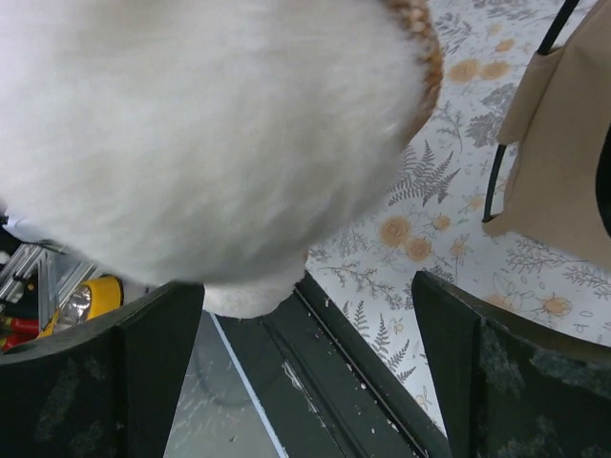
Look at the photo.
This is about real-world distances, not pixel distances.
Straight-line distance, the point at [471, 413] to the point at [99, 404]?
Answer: About 9 cm.
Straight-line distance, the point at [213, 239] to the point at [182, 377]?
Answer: About 5 cm.
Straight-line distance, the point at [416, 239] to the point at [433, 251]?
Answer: About 3 cm.
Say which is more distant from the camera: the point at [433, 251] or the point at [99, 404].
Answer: The point at [433, 251].
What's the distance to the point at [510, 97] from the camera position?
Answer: About 43 cm.
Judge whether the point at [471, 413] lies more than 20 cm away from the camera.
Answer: No.
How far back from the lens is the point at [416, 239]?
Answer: About 43 cm.
